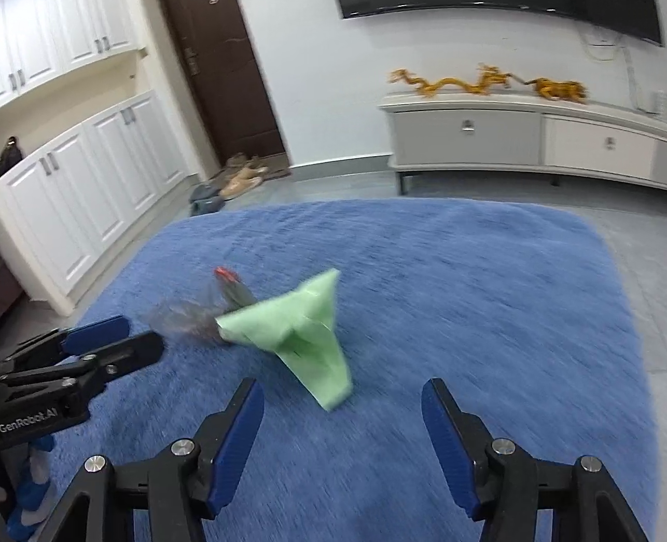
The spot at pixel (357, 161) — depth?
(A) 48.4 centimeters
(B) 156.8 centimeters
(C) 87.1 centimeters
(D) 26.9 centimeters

B

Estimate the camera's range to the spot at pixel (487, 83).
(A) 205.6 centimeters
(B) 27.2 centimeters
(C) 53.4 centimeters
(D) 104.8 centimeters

D

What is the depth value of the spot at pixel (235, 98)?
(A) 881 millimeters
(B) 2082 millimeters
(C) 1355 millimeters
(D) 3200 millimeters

B

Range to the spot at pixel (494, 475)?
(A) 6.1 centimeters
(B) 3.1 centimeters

A

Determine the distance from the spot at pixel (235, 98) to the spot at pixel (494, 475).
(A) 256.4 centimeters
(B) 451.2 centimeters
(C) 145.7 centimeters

A

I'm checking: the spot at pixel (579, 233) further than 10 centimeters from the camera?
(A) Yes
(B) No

A

